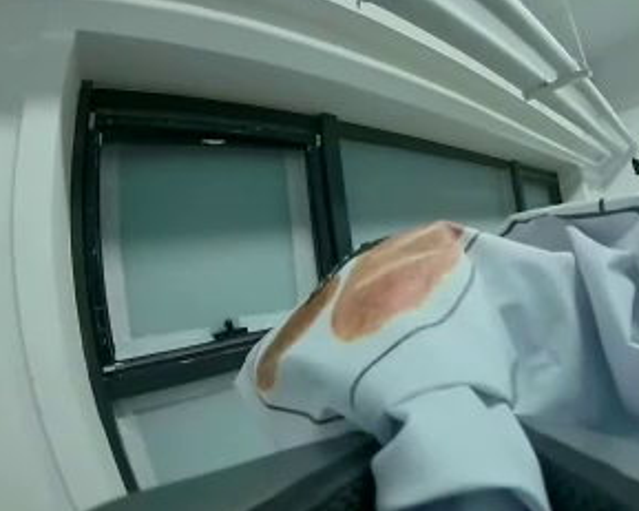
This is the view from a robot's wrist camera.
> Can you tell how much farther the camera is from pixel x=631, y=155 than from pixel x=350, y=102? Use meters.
1.31 m
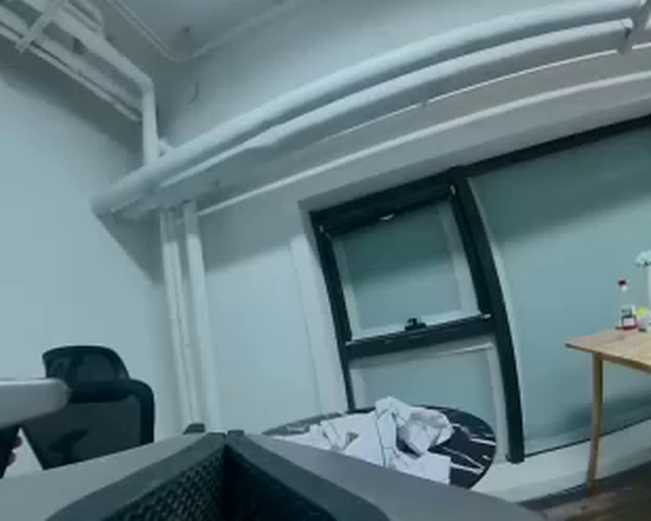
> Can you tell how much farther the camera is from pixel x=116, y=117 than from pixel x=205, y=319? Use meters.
0.25 m
